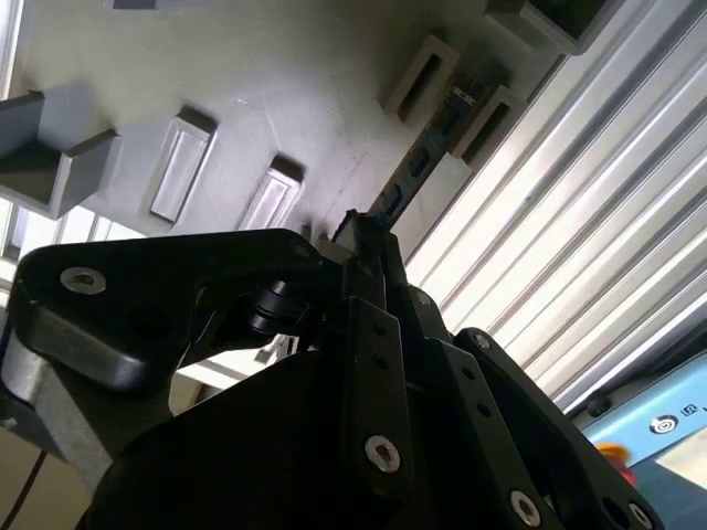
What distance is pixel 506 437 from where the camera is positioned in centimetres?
7.7

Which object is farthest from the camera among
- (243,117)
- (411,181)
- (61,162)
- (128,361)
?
(243,117)

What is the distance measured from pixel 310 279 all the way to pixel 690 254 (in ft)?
0.839

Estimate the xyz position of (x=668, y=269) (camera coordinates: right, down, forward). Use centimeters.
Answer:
(19.1, 0.4, 26.1)

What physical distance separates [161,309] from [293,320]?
3.9 cm

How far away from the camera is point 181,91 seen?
0.651 feet

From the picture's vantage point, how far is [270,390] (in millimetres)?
76

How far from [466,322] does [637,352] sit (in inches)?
4.91

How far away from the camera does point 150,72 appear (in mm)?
194

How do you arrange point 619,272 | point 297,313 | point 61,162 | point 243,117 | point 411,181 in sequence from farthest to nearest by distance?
1. point 619,272
2. point 243,117
3. point 61,162
4. point 411,181
5. point 297,313

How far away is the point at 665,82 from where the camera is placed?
0.206 meters

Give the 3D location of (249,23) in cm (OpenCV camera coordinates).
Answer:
(-4.4, -10.3, 18.5)

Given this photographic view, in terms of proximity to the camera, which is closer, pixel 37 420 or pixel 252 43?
pixel 37 420

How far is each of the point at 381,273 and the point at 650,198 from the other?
0.631 feet

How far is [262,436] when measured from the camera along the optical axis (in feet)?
0.219

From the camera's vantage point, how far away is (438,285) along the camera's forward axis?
264 mm

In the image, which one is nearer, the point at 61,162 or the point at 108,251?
the point at 108,251

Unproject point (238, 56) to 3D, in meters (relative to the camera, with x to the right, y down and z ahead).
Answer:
(-0.050, -0.092, 0.192)

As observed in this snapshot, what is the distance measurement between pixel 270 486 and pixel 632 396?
0.304 meters

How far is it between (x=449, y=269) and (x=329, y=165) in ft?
0.313

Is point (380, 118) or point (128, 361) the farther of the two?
point (380, 118)

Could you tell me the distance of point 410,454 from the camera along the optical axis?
66 mm

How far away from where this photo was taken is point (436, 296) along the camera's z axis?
0.268 meters
